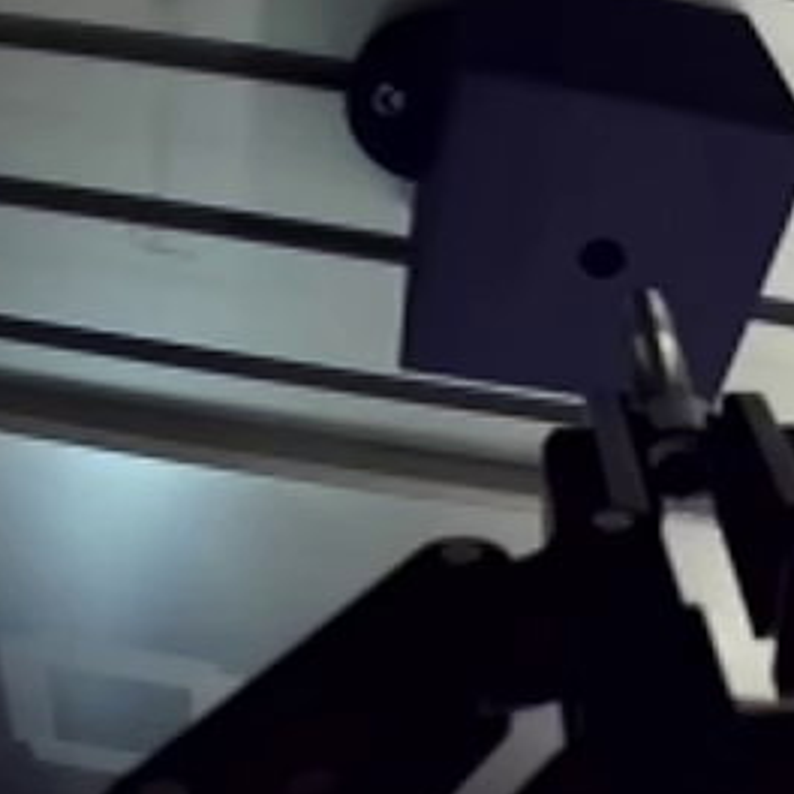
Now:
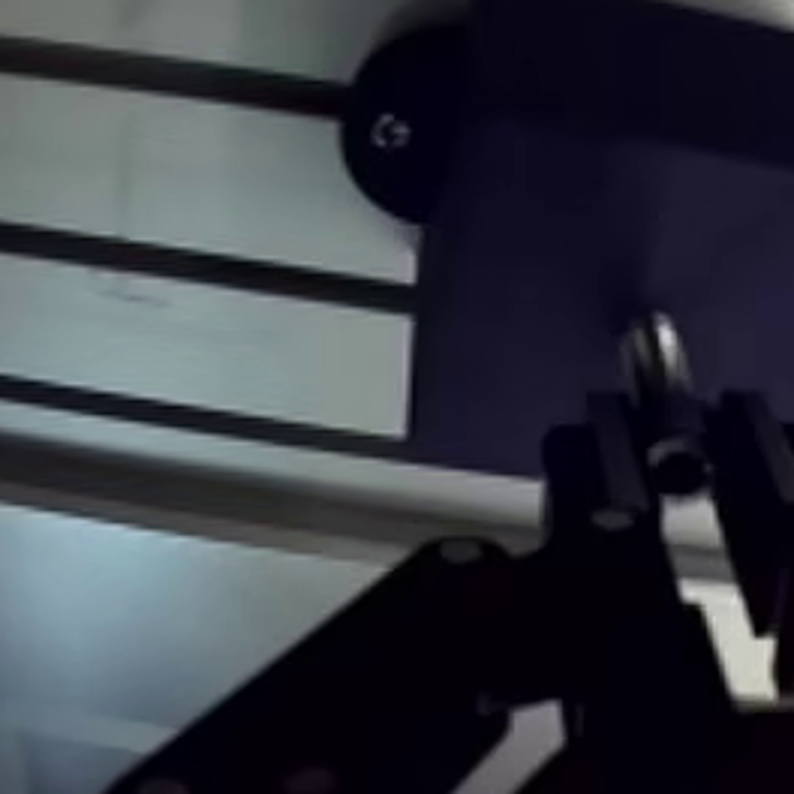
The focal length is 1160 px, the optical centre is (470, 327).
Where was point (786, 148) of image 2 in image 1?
[716, 106]
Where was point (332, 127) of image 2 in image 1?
[339, 97]
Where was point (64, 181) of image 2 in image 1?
[107, 147]
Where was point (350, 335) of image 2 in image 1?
[352, 283]
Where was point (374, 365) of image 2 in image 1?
[372, 309]
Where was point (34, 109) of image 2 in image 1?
[82, 84]
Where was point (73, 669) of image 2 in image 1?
[102, 600]
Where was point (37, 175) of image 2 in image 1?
[83, 142]
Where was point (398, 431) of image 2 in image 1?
[394, 368]
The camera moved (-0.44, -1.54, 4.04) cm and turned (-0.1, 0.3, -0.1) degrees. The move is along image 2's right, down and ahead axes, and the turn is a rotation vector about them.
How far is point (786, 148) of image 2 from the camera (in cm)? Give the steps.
Same point in image 1: (716, 106)
Lens distortion: too large to triangulate
Estimated depth ~ 18.8 cm
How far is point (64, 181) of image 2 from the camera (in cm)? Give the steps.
Same point in image 1: (107, 147)
Lens distortion: too large to triangulate
Estimated depth ~ 26.0 cm
